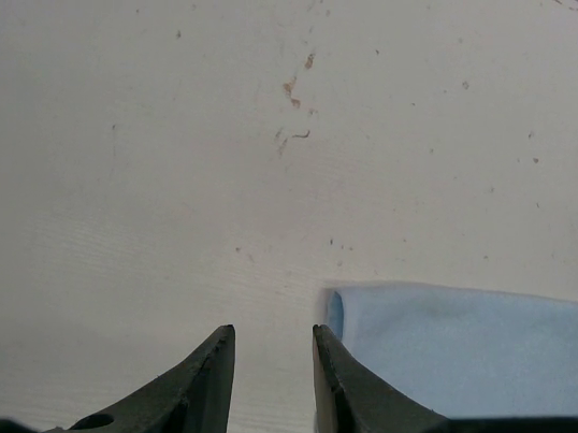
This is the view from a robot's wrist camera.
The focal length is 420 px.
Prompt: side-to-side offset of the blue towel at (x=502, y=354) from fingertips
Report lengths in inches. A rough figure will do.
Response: 8 right

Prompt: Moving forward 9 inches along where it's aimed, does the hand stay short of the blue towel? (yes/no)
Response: no

